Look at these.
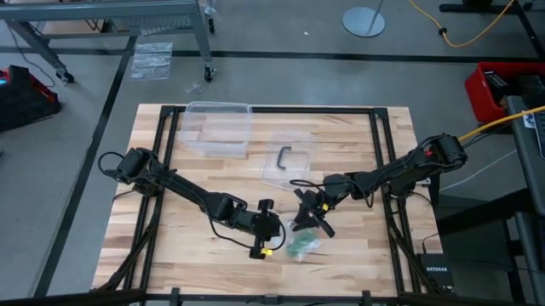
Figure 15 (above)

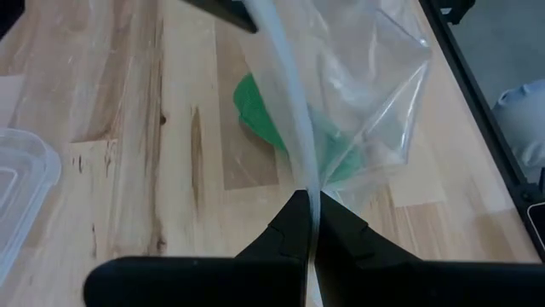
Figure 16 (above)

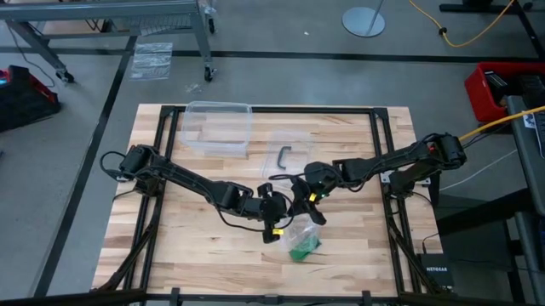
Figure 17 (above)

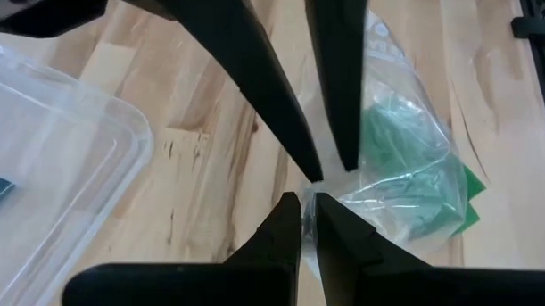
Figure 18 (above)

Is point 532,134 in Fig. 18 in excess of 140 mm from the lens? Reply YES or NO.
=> YES
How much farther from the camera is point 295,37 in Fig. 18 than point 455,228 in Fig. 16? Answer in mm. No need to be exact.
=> 93 mm
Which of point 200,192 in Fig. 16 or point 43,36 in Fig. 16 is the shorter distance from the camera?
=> Point 200,192 in Fig. 16
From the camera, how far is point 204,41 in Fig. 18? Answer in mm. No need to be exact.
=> 70 mm
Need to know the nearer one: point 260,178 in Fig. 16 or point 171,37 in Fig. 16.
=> Point 260,178 in Fig. 16
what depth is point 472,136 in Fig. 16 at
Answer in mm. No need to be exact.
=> 243 mm
